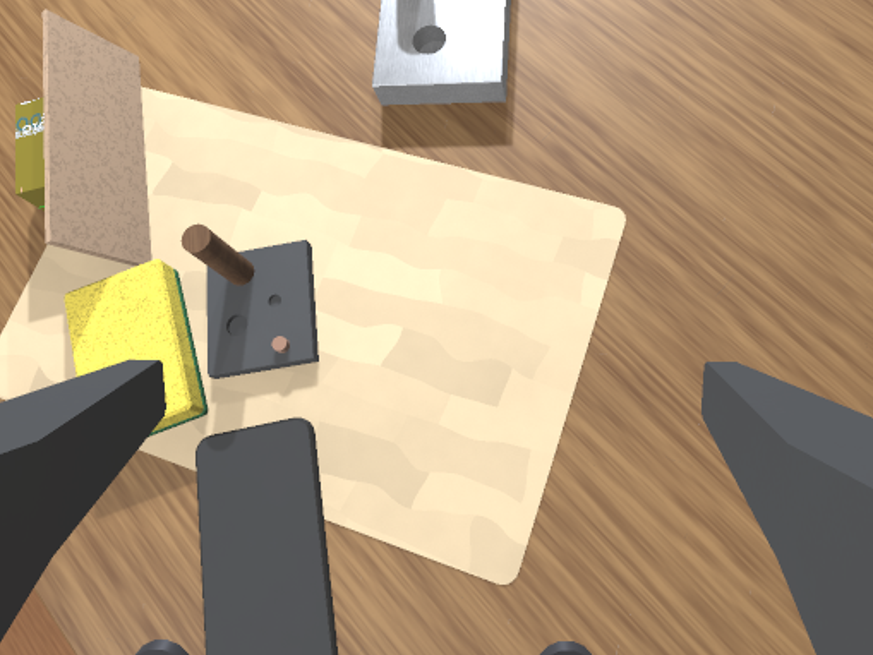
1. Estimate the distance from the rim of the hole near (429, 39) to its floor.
Around 0.8 inches.
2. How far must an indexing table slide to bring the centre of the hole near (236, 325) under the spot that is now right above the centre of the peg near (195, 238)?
Around 1.4 inches.
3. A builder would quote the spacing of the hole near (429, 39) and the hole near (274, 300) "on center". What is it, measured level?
Around 8.2 inches.
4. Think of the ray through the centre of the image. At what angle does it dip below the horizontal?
Around 71°.
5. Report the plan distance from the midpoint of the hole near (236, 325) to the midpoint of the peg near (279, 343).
Around 1.4 inches.
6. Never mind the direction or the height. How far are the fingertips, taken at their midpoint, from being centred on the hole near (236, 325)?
Around 8.9 inches.
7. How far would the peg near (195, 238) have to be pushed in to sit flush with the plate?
Around 2.5 inches.
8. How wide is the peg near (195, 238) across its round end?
Around 0.7 inches.
